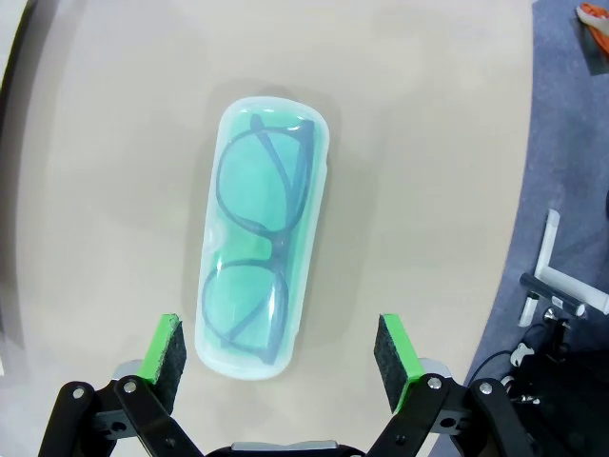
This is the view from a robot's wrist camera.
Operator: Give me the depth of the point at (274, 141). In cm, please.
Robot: 17.4 cm
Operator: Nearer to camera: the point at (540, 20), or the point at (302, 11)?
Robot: the point at (302, 11)
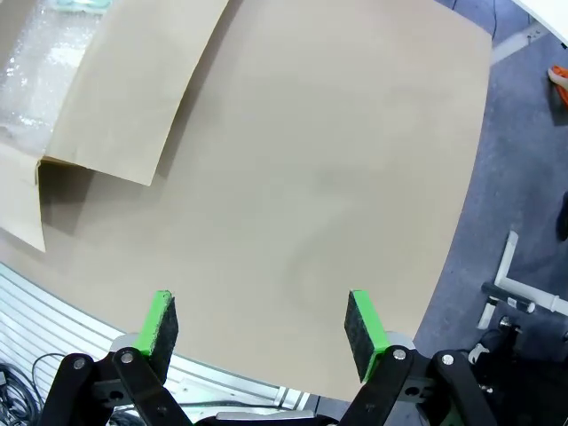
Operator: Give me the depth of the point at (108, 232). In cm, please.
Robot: 37.1 cm
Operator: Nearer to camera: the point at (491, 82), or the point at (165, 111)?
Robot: the point at (165, 111)
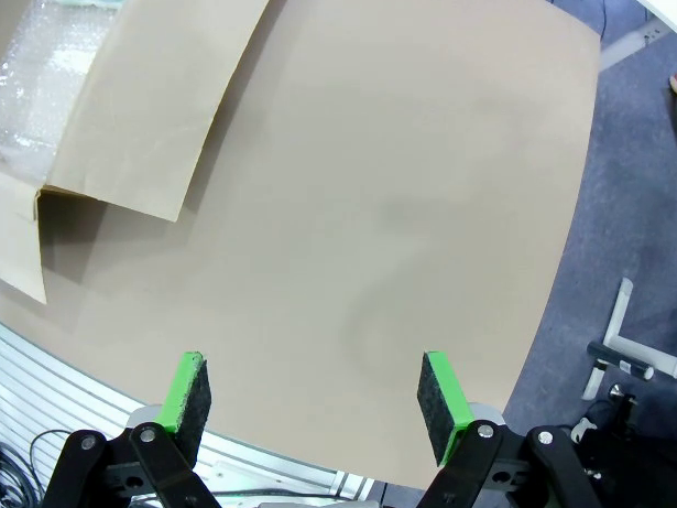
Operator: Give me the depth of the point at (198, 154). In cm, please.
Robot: 34.3 cm
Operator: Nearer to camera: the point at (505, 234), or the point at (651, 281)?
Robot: the point at (505, 234)
